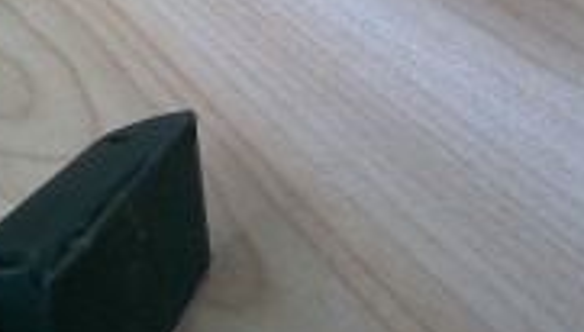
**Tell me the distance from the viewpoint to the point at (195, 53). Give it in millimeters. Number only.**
99

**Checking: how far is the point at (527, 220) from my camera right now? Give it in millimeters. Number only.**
81

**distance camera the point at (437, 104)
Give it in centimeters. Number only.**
8.9

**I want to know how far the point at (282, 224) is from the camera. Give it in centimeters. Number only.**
8.7

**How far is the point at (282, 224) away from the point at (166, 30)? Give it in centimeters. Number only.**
3.4

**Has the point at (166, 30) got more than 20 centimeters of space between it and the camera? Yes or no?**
no

